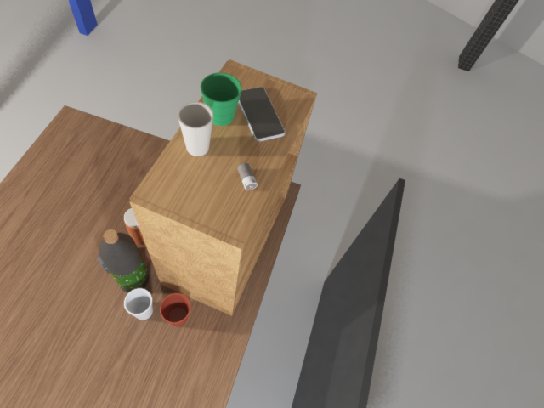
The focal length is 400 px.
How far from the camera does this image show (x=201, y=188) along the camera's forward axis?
0.795m

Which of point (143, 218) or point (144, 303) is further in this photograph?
point (144, 303)

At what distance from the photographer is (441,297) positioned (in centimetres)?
216.8

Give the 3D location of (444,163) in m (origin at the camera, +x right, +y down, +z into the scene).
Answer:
(1.152, -0.269, 2.646)

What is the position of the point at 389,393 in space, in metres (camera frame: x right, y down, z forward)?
(0.561, 0.905, 1.893)

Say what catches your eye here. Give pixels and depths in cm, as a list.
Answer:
- bottle (123, 261): 97.1 cm
- phone (260, 114): 89.9 cm
- cup (175, 309): 115.7 cm

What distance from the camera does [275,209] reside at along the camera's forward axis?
1.353 metres

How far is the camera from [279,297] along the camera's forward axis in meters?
2.061

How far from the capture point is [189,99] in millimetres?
2654

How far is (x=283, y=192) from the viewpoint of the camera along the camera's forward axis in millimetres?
1355

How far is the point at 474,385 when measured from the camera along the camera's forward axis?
6.431 ft

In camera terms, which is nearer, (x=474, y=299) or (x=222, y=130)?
(x=222, y=130)

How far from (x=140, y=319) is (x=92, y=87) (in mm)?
2002

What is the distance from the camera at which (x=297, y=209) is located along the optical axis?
2333 mm

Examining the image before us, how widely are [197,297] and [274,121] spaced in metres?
0.572

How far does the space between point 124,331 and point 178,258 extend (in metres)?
0.353

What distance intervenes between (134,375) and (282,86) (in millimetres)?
848
